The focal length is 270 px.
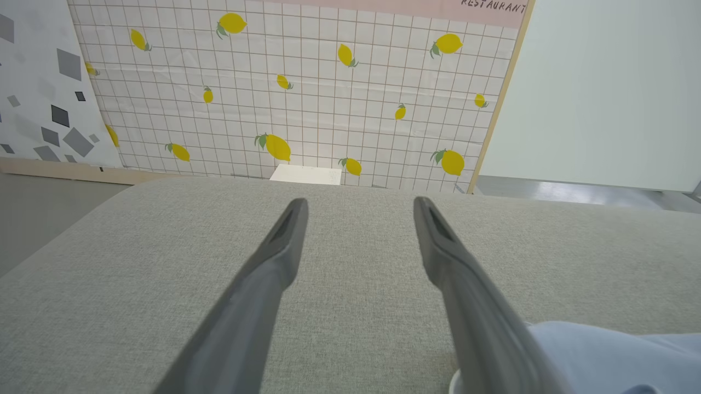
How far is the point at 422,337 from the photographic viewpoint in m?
0.198

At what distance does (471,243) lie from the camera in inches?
11.79

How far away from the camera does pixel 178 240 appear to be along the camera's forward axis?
0.278 m

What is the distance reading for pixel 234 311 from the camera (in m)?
0.061

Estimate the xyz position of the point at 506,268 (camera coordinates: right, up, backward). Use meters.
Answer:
(0.159, -0.082, -0.267)

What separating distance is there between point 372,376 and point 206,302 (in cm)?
14.2

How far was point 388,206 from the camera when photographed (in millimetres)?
364

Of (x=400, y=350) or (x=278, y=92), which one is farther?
(x=278, y=92)

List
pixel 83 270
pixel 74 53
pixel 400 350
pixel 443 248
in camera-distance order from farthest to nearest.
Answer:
pixel 74 53 > pixel 83 270 > pixel 400 350 > pixel 443 248

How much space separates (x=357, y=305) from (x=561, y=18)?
1103 mm

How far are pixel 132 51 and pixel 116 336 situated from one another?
900 mm

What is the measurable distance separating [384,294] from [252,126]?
30.87 inches

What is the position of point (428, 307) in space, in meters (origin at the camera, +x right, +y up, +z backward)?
(0.066, -0.101, -0.221)

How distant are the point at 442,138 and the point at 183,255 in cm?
80.2

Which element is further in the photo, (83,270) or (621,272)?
(621,272)

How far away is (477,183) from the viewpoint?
116.5 centimetres

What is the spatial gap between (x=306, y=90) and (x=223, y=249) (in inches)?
25.34

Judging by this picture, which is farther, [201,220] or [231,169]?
[231,169]

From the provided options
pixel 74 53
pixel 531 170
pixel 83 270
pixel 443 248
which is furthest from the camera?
pixel 531 170

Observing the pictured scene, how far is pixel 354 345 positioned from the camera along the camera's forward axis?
19.0cm

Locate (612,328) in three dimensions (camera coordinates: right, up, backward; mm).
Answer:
(223, -120, -213)

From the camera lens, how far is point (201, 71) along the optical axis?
30.85 inches

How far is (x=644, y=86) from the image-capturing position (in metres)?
0.910
